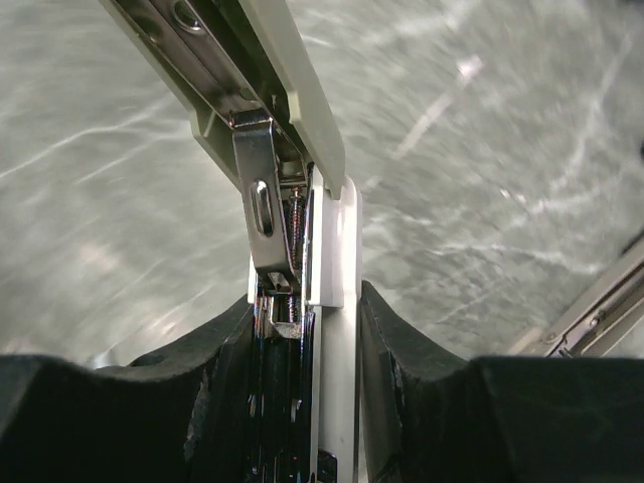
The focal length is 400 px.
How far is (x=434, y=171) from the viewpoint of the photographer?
255 mm

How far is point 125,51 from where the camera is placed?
267 mm

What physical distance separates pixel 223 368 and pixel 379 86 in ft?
0.766

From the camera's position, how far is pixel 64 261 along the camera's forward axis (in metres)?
0.241

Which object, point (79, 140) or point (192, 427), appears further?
point (79, 140)

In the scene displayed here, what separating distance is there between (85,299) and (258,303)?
17.9 cm

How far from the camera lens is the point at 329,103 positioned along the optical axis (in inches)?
10.34

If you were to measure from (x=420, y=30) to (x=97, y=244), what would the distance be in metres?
0.256

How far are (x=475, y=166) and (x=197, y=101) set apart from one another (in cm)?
20.7

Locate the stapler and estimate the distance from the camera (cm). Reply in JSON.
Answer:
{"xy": [264, 192], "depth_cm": 9.6}

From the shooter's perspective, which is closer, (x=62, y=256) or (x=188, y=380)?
(x=188, y=380)

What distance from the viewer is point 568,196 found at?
0.253m

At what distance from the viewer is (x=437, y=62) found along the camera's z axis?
26.9 cm

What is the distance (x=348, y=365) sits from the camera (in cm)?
11.0

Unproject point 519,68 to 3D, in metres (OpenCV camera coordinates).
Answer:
(0.131, -0.117, 0.270)

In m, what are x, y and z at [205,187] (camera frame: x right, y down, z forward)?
(-0.078, -0.033, 0.250)

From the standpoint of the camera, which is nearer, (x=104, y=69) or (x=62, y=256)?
(x=62, y=256)

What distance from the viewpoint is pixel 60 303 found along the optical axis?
236 millimetres
